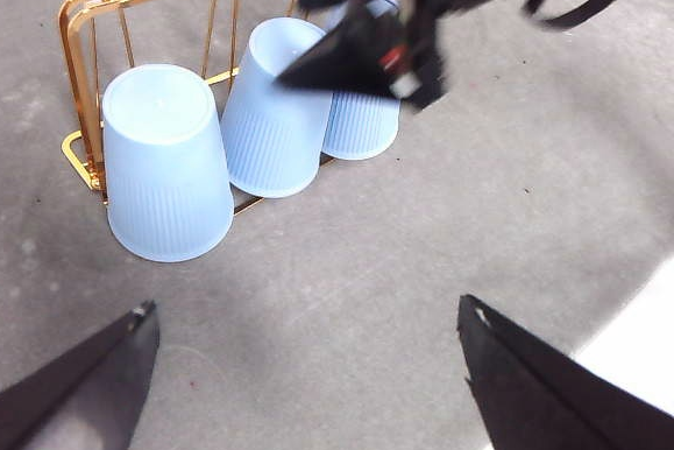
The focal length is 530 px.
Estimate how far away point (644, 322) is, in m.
0.455
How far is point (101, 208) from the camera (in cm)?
39.9
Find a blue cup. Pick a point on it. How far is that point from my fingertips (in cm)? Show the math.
Where the fingertips would meet: at (314, 314), depth ≈ 12.3 cm
Blue cup: at (170, 204), depth ≈ 30.8 cm
Ahead = object depth − fingertip depth = 30.8 − 12.3 = 18.5 cm
Right of the fingertips ≈ -8.2 cm
Down from the fingertips ≈ -2.0 cm
Straight-line distance = √(ahead² + right² + down²) = √(18.5² + (-8.2)² + (-2.0)²) = 20.3 cm
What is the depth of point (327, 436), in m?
0.349
